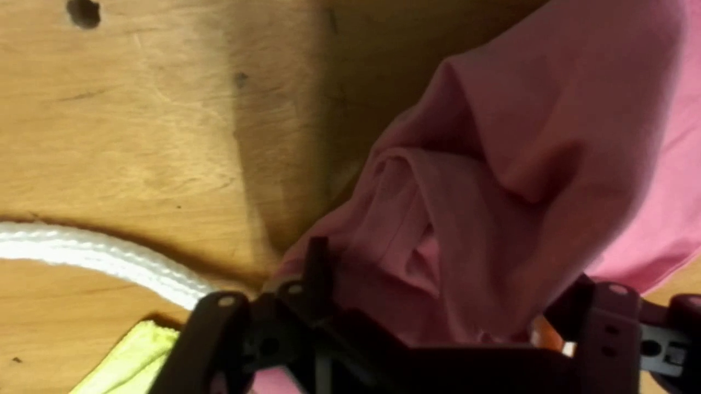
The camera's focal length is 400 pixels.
point [246, 341] range from camera (centimetres): 10.9
farther from camera (point [542, 33] vs point [54, 336]): point [54, 336]
range to point [220, 173] (centimetres): 15.7
point [542, 33] distance from point [598, 160] (centimetres): 4.5
point [622, 82] distance from lens (centimetres): 11.0
